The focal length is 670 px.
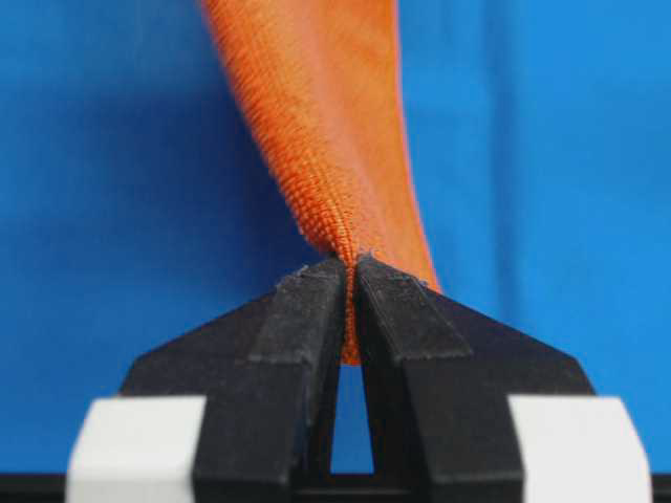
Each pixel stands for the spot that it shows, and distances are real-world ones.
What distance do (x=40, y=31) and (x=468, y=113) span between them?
20.0 cm

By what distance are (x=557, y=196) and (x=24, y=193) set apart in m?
0.239

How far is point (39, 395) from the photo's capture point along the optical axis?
281 mm

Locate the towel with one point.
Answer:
[320, 137]

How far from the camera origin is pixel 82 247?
29.0cm

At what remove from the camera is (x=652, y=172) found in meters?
0.310

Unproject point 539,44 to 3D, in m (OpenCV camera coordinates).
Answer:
(0.102, -0.096, 0.315)

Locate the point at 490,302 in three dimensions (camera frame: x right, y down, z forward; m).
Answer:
(0.074, 0.025, 0.296)

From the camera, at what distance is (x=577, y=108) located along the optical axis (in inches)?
12.28

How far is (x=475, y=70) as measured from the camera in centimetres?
31.2

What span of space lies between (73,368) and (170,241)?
67 mm

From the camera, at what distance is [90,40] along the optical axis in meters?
0.302

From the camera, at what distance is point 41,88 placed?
0.982 ft

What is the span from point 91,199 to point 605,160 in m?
0.234

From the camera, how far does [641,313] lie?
0.987 ft
